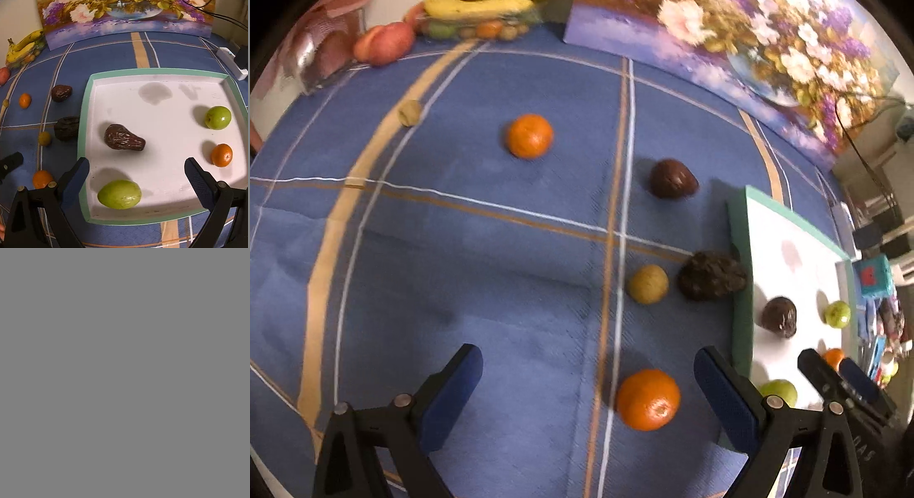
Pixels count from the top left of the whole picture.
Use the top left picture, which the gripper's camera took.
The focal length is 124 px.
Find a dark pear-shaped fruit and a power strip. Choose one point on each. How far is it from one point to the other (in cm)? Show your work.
Dark pear-shaped fruit: at (123, 140), depth ≈ 15.1 cm
Power strip: at (232, 63), depth ≈ 23.7 cm
Difference in the image plane ≈ 34.6 cm
Depth difference = 23.7 - 15.1 = 8.6 cm
Total distance = sqrt(difference in the image plane^2 + depth difference^2) = sqrt(34.6^2 + 8.6^2) = 35.7 cm
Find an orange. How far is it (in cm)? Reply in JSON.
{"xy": [221, 155], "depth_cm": 14.0}
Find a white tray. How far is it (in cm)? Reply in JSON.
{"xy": [157, 71], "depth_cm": 20.6}
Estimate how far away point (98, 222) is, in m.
0.11
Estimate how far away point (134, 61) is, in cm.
24.2
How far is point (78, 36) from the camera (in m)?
0.29
